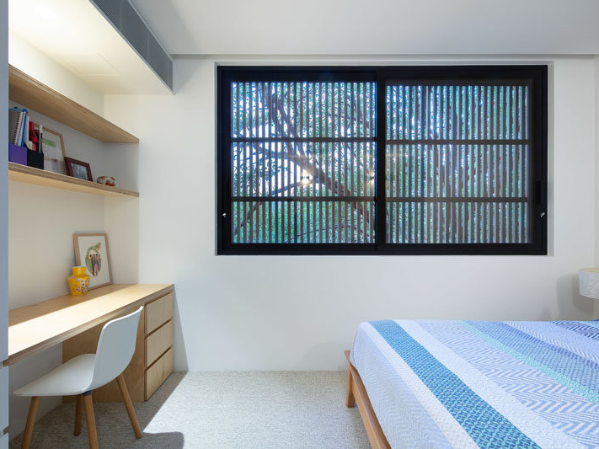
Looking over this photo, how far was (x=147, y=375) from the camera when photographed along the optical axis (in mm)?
2070

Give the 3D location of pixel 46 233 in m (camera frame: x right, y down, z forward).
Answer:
(-1.65, 0.06, 1.94)

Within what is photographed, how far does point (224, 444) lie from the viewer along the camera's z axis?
1.68 metres

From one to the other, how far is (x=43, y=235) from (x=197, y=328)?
129 cm

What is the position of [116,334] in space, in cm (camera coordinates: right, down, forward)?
(-88, 53, 144)

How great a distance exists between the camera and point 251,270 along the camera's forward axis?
2575 mm

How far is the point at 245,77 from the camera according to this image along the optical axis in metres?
2.69

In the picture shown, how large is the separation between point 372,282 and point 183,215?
1.72 m

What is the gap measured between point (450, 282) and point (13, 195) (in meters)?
3.14

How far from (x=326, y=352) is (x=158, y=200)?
75.7 inches

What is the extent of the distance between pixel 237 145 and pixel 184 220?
808mm

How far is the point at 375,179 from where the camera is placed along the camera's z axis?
8.87 ft

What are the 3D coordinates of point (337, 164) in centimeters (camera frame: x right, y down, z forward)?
(33, -53, 270)

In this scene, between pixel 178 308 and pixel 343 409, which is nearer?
pixel 343 409

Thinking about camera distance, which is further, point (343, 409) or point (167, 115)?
point (167, 115)

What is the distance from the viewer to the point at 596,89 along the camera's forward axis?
2649 millimetres

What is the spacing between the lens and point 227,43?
7.72 feet

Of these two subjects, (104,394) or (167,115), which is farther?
(167,115)

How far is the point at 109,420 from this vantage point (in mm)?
1869

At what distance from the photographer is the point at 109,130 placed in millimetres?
2172

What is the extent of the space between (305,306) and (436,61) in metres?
2.36
